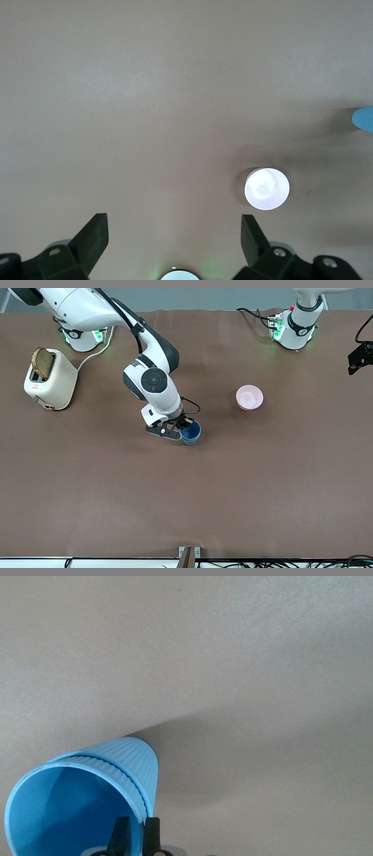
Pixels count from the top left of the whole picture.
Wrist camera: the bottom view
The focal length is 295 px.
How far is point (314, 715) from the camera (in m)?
0.249
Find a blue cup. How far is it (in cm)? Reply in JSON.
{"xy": [82, 801], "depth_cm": 22.5}
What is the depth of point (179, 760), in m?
0.272
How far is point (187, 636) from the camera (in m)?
0.250
